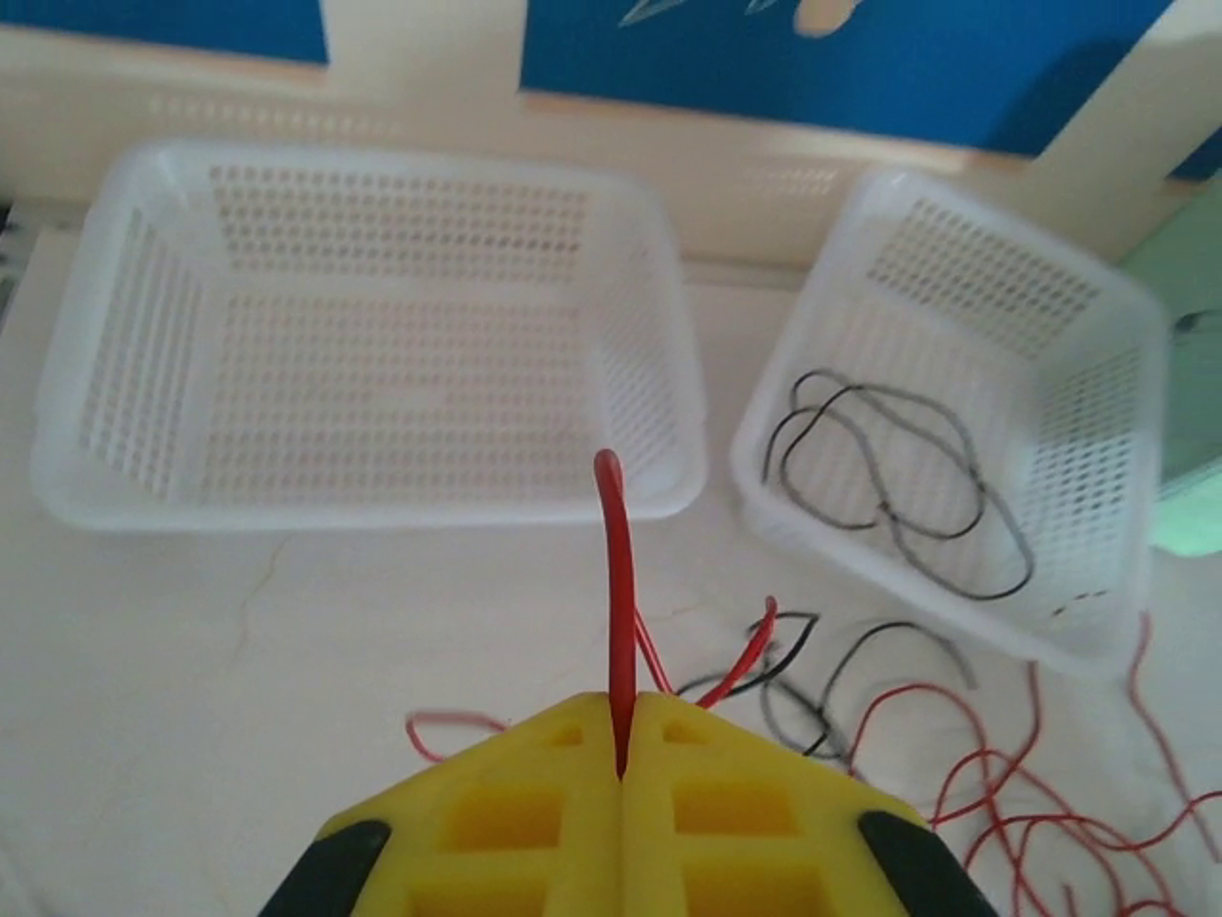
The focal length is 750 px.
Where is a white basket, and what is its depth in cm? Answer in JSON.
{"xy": [312, 335], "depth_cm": 53.3}
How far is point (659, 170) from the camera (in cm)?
58.6
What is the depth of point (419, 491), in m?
0.50
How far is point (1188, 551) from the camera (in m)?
0.57
